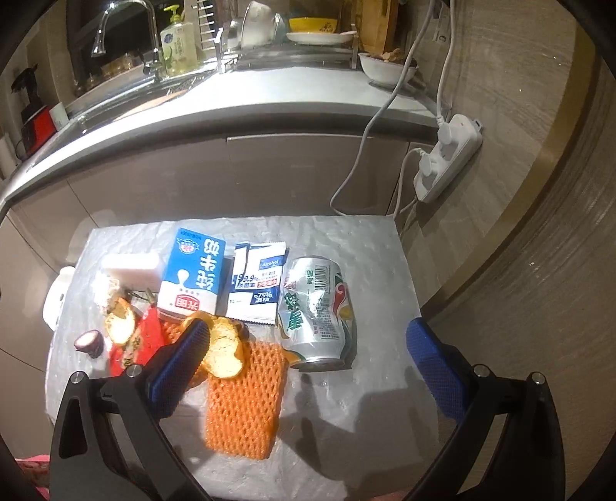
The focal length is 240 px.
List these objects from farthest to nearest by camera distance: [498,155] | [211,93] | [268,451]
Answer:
[211,93] > [498,155] > [268,451]

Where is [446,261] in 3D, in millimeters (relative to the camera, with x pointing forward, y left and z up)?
(340, -226, -12)

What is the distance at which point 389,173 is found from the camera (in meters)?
0.387

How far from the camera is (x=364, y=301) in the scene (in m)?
0.280

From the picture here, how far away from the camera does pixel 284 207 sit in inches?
17.84

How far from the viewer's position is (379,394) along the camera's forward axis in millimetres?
214

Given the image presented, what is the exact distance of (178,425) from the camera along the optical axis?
7.11 inches

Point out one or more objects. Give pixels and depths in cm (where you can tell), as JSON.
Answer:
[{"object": "orange foam net", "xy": [244, 401]}, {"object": "dented can", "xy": [317, 308], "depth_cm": 21.6}, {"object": "silver-covered counter", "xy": [366, 424], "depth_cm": 19.5}]

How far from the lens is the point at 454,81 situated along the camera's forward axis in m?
0.235

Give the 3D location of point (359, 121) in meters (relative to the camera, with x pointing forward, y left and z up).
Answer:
(0.314, -0.078, 0.200)

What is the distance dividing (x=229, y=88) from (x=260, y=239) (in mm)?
299

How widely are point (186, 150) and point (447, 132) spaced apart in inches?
15.67

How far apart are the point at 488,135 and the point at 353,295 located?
27.5 cm

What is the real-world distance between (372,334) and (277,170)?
293mm

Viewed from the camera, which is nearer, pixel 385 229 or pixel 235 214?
pixel 385 229

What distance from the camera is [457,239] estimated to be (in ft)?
1.004

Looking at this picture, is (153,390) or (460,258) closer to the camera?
(153,390)

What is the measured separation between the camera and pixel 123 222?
455 millimetres
